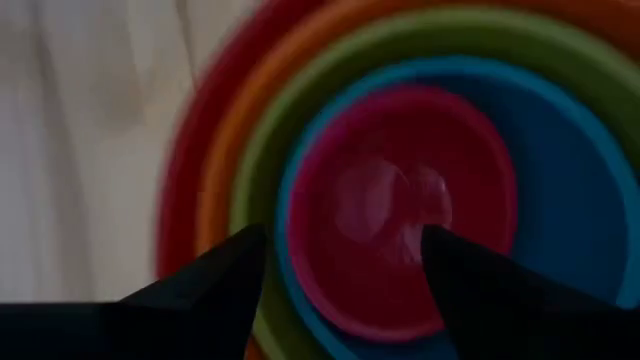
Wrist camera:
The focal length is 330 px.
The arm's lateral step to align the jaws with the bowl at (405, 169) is 29 mm right.
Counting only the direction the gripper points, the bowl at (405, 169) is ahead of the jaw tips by 51 mm.
